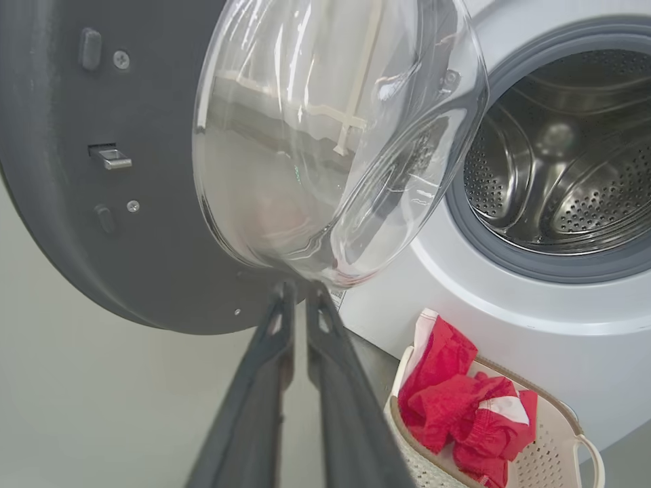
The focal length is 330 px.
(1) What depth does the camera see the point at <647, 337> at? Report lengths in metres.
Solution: 0.459 m
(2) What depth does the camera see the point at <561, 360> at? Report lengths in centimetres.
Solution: 52.5 cm
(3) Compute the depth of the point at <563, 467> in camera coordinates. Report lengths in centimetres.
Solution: 51.4 cm
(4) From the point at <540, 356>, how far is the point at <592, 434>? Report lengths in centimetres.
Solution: 15.1 cm
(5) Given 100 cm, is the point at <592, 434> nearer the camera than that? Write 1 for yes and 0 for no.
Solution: 1
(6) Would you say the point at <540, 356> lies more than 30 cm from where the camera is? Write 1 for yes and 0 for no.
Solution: 1
